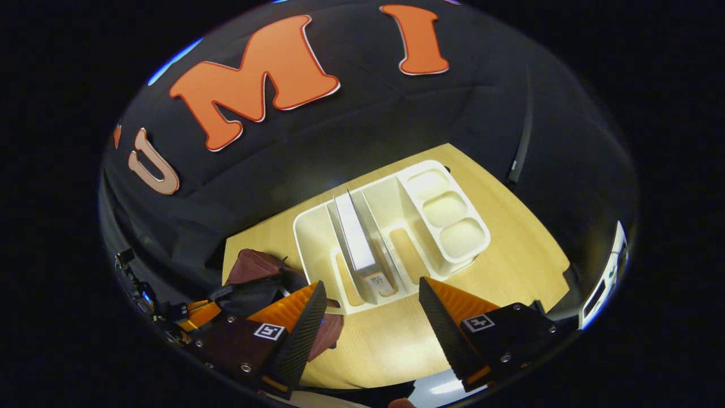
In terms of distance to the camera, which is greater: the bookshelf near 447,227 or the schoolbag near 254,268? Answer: the schoolbag
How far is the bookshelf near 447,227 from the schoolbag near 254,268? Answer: about 481 mm
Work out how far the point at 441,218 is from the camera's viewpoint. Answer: about 309 mm
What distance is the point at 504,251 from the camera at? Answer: about 340 mm
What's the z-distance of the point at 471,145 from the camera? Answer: about 631 mm
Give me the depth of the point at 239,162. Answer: about 391 mm
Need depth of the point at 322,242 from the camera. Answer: about 444 mm
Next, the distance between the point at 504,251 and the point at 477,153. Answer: about 532 mm
